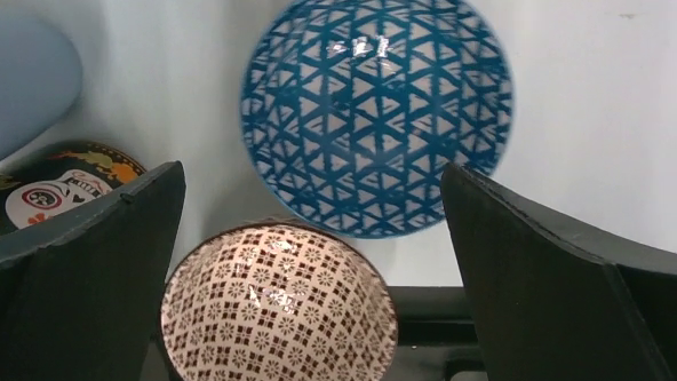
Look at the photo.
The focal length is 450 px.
Query: Check the distance from my fingertips to the light-blue cup located at (2, 92).
Result: 13 cm
Query: Test item: indicate whether the blue patterned bowl located at (379, 104) is located left or right of the gripper.
Result: right
Query: What is the depth gap between the gripper fingertips and the blue patterned bowl located at (379, 104), along the approach direction only?
Result: 8 cm
